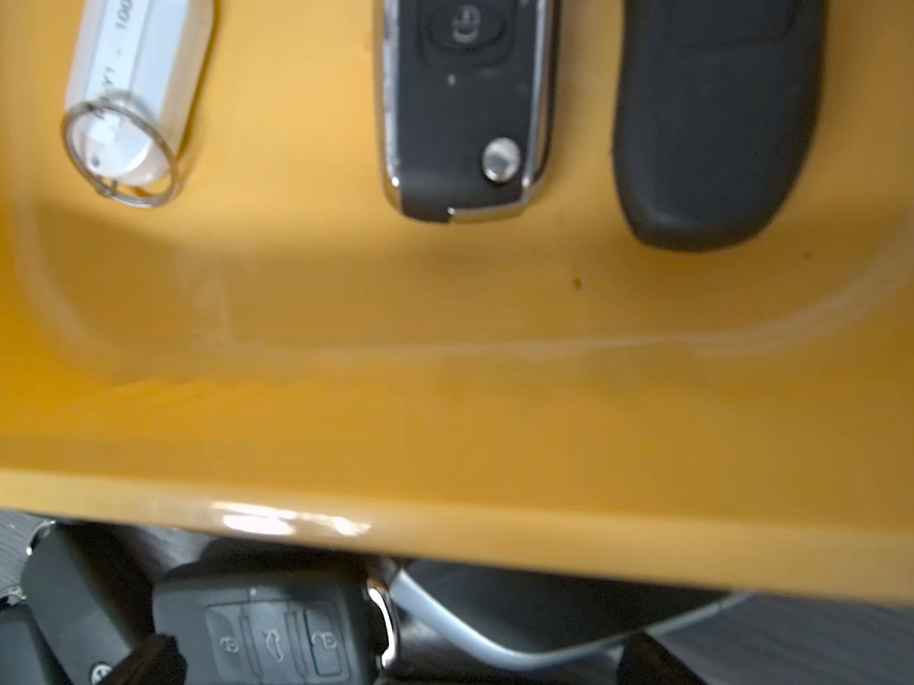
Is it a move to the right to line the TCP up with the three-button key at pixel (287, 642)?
no
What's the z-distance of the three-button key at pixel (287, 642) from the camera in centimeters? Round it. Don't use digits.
twelve centimetres
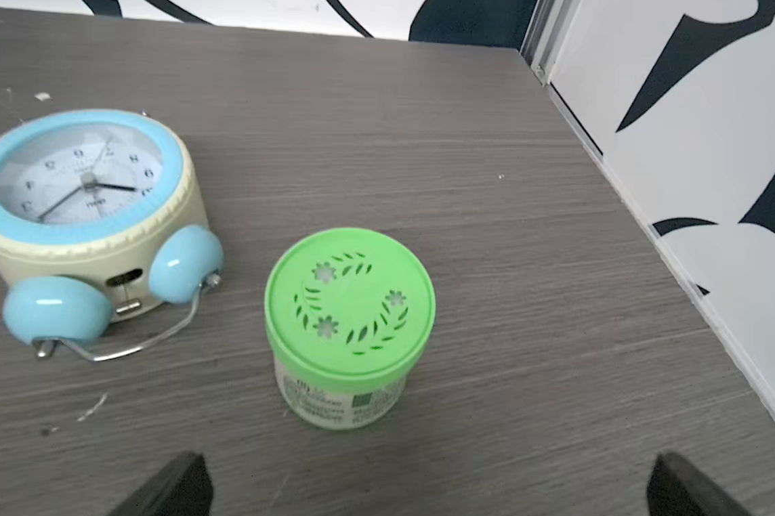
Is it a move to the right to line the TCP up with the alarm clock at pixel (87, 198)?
no
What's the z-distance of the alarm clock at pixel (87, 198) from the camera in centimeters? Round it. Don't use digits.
eighteen centimetres
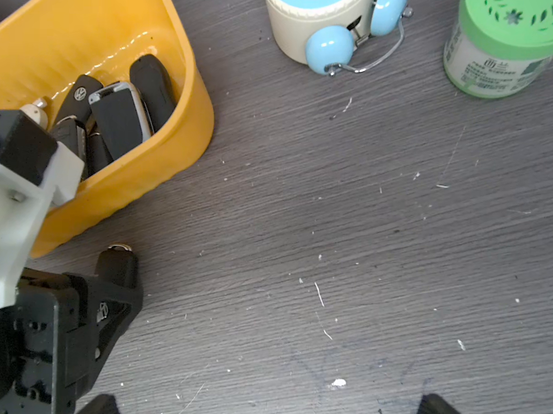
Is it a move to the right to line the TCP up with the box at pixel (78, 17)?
no
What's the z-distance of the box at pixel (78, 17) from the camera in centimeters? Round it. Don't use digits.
twenty-five centimetres
